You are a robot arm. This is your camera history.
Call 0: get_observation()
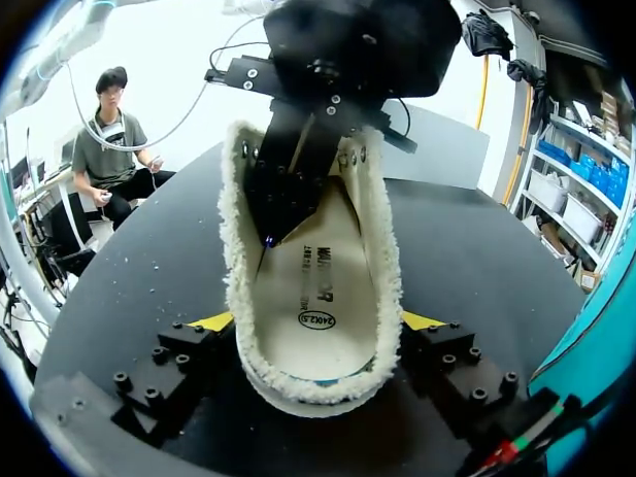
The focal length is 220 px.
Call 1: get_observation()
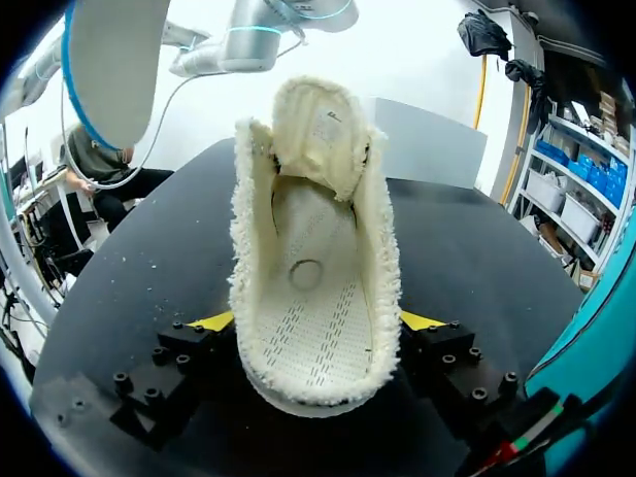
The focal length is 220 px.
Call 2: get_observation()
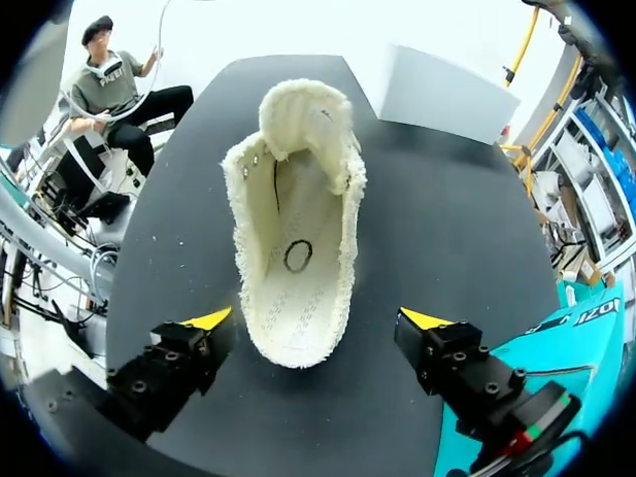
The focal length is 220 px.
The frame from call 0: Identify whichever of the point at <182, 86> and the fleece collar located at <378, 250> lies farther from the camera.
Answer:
the point at <182, 86>
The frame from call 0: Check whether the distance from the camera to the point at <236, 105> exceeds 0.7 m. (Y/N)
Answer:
Y
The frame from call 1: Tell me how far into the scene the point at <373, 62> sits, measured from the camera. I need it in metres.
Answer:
around 1.142 m
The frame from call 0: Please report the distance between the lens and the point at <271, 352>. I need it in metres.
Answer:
around 0.077 m
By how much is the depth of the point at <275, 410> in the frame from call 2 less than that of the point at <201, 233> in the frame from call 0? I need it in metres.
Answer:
0.049 m
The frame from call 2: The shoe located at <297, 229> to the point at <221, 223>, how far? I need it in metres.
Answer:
around 0.083 m
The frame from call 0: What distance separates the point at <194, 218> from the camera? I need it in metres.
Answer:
around 0.207 m
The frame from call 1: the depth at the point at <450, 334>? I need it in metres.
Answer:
around 0.070 m
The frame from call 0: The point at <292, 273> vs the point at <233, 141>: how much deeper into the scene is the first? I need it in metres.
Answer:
around 0.023 m
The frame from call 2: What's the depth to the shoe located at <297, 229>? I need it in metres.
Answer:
around 0.202 m
